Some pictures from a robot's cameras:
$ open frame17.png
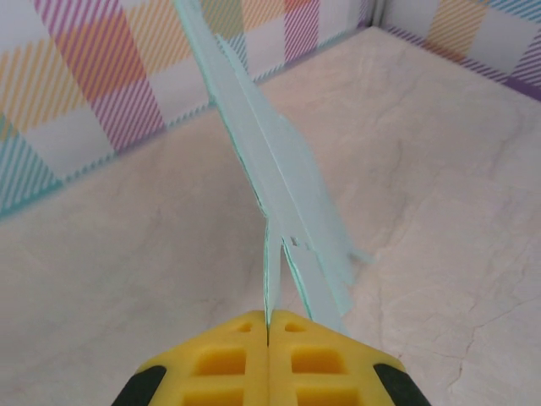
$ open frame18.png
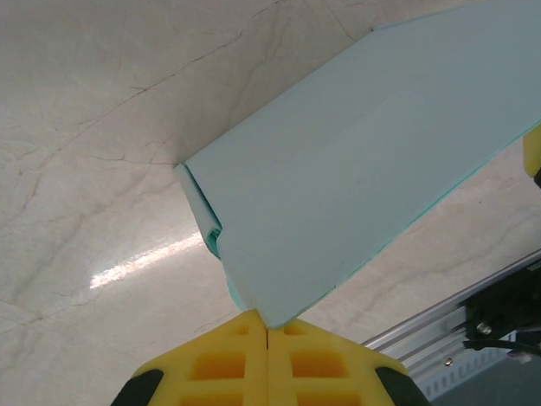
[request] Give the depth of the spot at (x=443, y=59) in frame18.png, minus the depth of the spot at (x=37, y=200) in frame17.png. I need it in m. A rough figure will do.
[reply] -0.33 m
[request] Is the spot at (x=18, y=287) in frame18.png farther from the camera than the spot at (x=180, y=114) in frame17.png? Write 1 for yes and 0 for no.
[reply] 0
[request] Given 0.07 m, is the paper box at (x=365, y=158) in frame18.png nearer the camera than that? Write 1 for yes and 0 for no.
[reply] 0
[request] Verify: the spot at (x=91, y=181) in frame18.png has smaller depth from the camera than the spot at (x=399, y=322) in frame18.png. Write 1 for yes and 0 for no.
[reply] 1
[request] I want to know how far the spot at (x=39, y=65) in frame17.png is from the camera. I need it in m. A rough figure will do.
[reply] 0.37 m
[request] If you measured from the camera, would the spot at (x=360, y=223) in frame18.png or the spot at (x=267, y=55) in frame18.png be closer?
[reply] the spot at (x=360, y=223) in frame18.png
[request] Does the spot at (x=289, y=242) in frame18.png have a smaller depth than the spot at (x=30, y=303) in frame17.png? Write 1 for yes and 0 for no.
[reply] 1
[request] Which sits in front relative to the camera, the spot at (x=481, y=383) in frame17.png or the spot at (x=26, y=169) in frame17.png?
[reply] the spot at (x=481, y=383) in frame17.png
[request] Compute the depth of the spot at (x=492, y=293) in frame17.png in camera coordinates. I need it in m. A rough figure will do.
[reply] 0.35 m
